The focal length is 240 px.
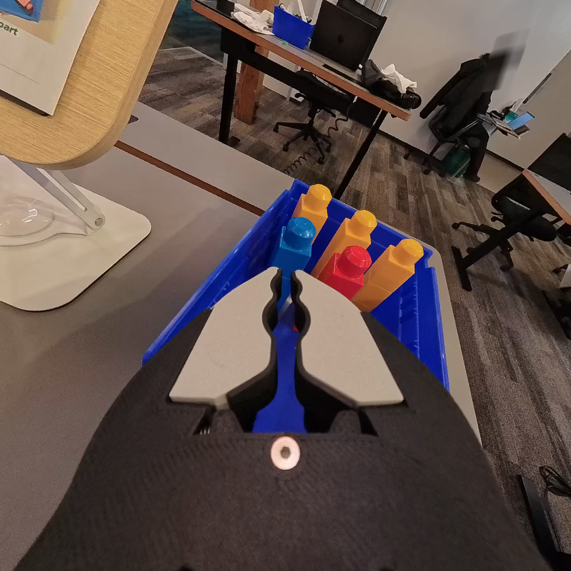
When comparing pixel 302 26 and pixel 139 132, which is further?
pixel 302 26

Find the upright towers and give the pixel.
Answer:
(349,244)

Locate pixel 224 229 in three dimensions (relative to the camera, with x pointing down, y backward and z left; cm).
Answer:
(-8.6, -37.1, 9.4)

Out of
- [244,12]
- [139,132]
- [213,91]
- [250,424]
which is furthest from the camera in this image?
[213,91]

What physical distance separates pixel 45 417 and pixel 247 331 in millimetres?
219

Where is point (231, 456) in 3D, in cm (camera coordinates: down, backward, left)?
(3.5, -5.0, 1.1)

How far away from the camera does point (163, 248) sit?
31.5 centimetres

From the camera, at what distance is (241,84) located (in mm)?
2270

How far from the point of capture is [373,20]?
204.1 cm

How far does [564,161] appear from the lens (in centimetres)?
207.7

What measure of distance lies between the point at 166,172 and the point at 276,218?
241mm

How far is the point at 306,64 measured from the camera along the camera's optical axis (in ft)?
3.92

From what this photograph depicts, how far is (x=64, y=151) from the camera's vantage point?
132mm

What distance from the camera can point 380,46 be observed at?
10.365 ft

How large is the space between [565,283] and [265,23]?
3392mm

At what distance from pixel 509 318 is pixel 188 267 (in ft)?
8.27

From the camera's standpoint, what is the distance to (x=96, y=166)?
36.2cm

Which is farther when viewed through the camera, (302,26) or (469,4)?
(469,4)
